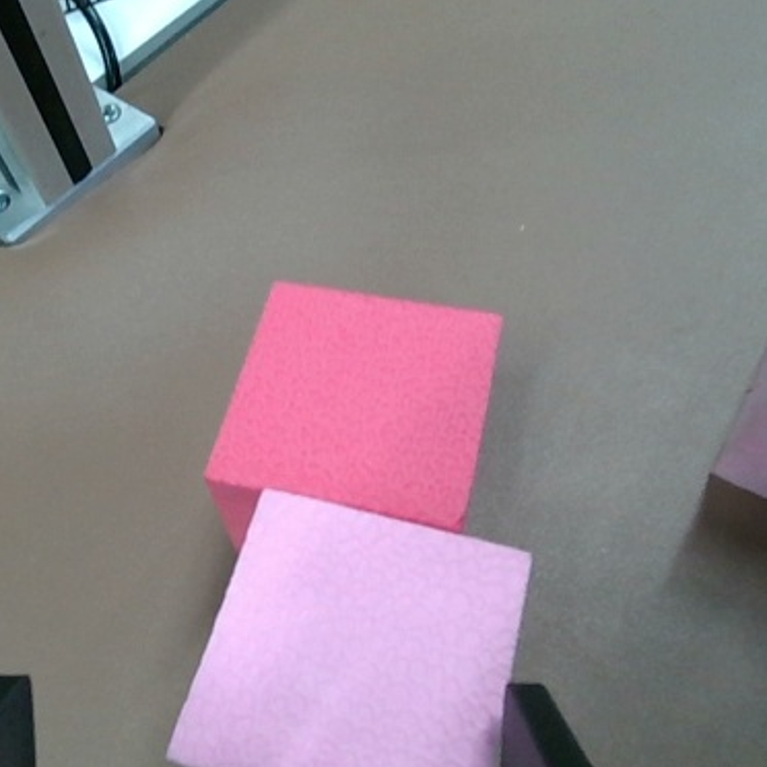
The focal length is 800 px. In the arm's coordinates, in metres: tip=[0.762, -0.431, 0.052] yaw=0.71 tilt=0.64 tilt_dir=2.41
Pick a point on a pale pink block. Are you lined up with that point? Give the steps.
Pale pink block: at (355, 702)
Where the gripper would land if lowered straight down: (269, 724)
Offset right in the picture ≈ 0.018 m
Offset up in the picture ≈ 0.001 m
Picture right, in the arm's axes = (cos(yaw), sin(yaw)) = (cos(0.71), sin(0.71)) = (0.758, 0.652)
Picture up, in the arm's axes = (-sin(yaw), cos(yaw)) = (-0.652, 0.758)
Move = offset right × picture right + offset up × picture up = 0.018 × (0.758, 0.652) + 0.001 × (-0.652, 0.758) = (0.013, 0.012) m
Goal = tip + move = (0.762, -0.431) + (0.013, 0.012) = (0.775, -0.419) m
Length of the move = √(0.013² + 0.012²) = 0.018 m
Lined up (within 0.02 m)? 0.018 < 0.02, so yes
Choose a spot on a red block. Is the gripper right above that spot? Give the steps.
Red block: at (368, 401)
Where the gripper would land if lowered straight down: (269, 724)
Offset right in the picture ≈ 0.024 m
Offset up in the picture ≈ 0.071 m
Picture right, in the arm's axes = (cos(yaw), sin(yaw)) = (cos(0.71), sin(0.71)) = (0.758, 0.652)
Picture up, in the arm's axes = (-sin(yaw), cos(yaw)) = (-0.652, 0.758)
Move = offset right × picture right + offset up × picture up = 0.024 × (0.758, 0.652) + 0.071 × (-0.652, 0.758) = (-0.028, 0.069) m
Goal = tip + move = (0.762, -0.431) + (-0.028, 0.069) = (0.734, -0.362) m
Length of the move = √((-0.028)² + 0.069²) = 0.074 m
Lined up (within 0.02 m)? 0.074 ≥ 0.02, so no
